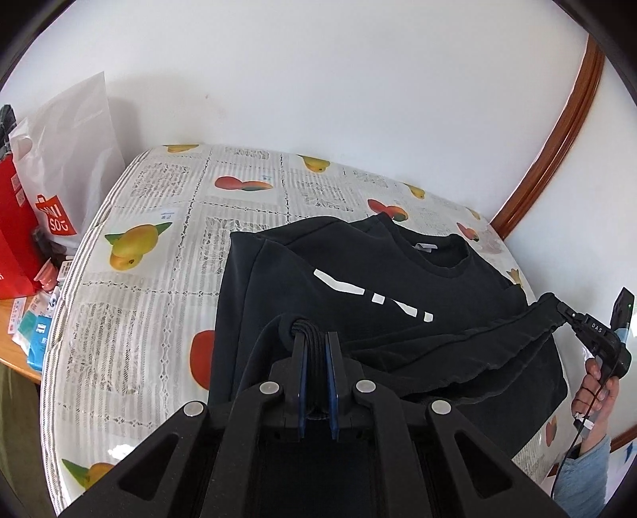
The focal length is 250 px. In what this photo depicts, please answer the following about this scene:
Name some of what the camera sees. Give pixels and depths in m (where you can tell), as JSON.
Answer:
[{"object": "black sweatshirt", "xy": [358, 295], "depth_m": 0.244}, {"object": "blue-grey sleeve", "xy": [581, 478]}, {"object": "red bag", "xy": [16, 239]}, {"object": "white shopping bag", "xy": [68, 167]}, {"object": "bed", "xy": [159, 303], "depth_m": 0.187}]

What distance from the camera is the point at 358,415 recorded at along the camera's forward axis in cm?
6.7

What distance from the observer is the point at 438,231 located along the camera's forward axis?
0.42 metres

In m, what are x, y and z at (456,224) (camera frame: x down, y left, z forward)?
(-0.117, -0.321, 0.479)

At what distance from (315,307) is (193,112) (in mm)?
381

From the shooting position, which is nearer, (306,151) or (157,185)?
(157,185)

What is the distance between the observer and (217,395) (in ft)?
0.48

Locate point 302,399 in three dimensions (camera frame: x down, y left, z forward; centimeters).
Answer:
(3.9, 0.4, 7.2)

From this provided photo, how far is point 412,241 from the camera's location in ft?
1.11

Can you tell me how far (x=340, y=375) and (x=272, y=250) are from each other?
0.531ft

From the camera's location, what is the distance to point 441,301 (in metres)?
0.28

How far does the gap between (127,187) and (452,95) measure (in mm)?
599

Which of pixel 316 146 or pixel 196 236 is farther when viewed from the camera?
pixel 316 146

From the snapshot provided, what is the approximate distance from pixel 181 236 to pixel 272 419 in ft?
0.76

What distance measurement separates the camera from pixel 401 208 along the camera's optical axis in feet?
1.39

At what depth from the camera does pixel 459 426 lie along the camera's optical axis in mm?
53

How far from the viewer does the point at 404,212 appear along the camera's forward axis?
418mm

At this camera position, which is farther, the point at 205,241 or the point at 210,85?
the point at 210,85
